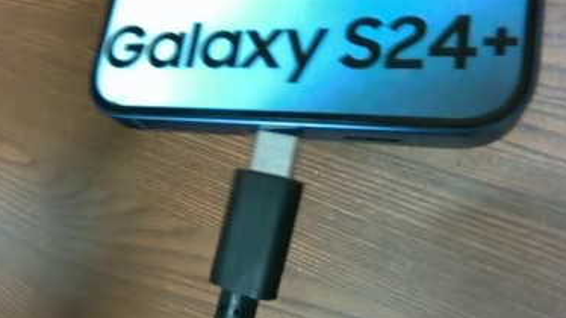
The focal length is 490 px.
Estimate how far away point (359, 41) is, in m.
0.078
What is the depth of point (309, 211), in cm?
31.5
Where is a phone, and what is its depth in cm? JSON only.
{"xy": [321, 37], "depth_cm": 8.1}
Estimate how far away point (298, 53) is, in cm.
8.2
